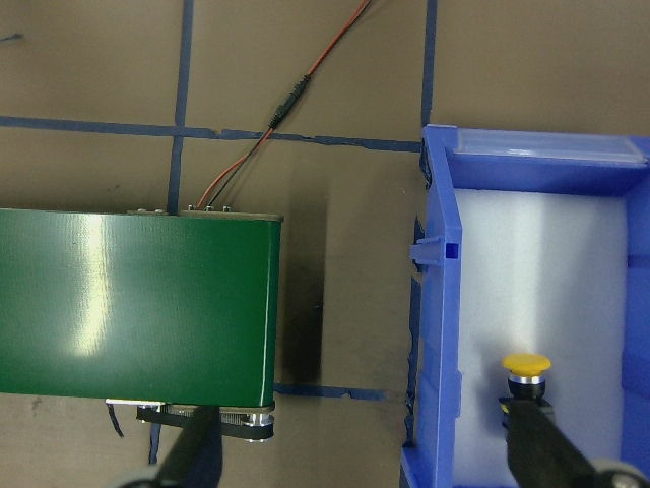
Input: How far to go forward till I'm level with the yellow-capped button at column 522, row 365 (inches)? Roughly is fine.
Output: 9 inches
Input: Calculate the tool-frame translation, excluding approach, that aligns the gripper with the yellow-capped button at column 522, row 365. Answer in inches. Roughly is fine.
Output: right: 6 inches; down: 3 inches
